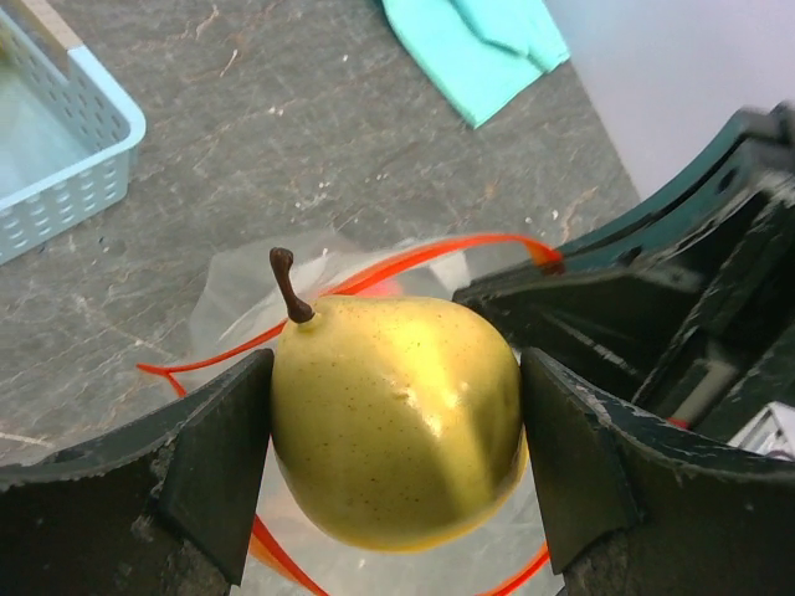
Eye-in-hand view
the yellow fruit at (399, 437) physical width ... 6.4 cm
